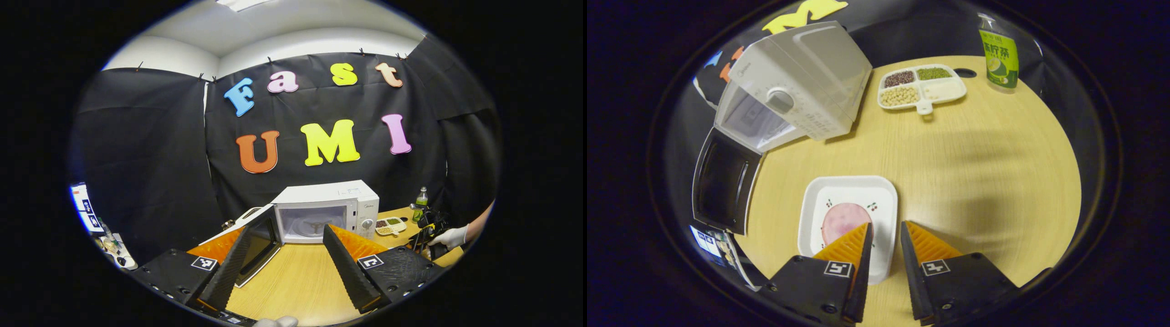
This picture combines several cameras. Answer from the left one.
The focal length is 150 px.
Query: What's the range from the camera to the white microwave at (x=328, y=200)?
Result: 18.1 in.
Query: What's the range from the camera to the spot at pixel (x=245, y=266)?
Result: 13.4 in.
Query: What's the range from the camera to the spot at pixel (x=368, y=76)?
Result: 28.2 in.
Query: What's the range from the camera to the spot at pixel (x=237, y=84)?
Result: 35.5 in.
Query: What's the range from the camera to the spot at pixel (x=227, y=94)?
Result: 36.4 in.
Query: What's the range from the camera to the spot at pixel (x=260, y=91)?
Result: 34.7 in.
